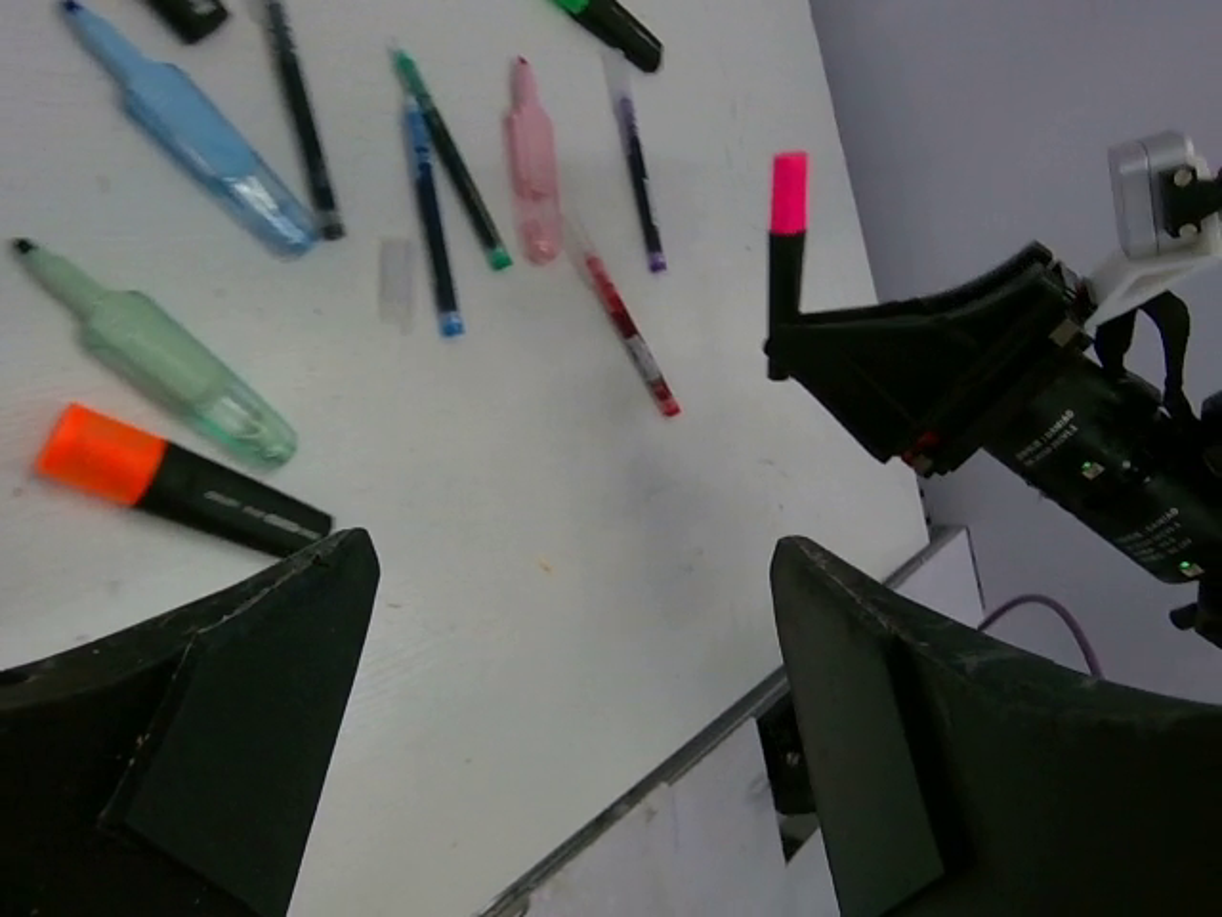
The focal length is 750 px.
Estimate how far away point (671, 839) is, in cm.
44.8
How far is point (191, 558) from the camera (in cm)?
28.8
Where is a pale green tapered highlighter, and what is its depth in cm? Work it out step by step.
Position in the image: (128, 333)
Endpoints: (130, 379), (175, 319)
Size in pixels = √((175 - 130)² + (379 - 319)²) = 75 px
True size ≈ 2.7 cm
Depth = focal length × true size / size in pixels = 750 × 2.7 / 75 = 27.0 cm
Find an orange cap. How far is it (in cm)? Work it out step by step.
Position in the image: (96, 453)
Endpoints: (86, 491), (116, 420)
Size in pixels = √((116 - 86)² + (491 - 420)²) = 77 px
True size ≈ 2.6 cm
Depth = focal length × true size / size in pixels = 750 × 2.6 / 77 = 25.3 cm
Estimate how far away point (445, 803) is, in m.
0.351
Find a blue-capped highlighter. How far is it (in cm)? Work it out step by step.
Position in the image: (163, 100)
Endpoints: (163, 147), (209, 101)
Size in pixels = √((209 - 163)² + (147 - 101)²) = 65 px
True size ≈ 2.6 cm
Depth = focal length × true size / size in pixels = 750 × 2.6 / 65 = 30.0 cm
